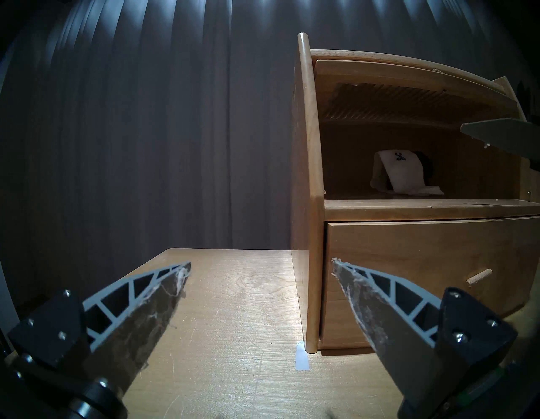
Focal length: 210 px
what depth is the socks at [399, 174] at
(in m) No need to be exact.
0.33 metres
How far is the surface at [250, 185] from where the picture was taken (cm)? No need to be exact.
108 centimetres
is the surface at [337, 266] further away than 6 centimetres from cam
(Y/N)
Y
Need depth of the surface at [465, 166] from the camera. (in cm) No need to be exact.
38 centimetres
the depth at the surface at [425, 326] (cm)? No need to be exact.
6 centimetres
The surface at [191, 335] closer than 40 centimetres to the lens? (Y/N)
Y
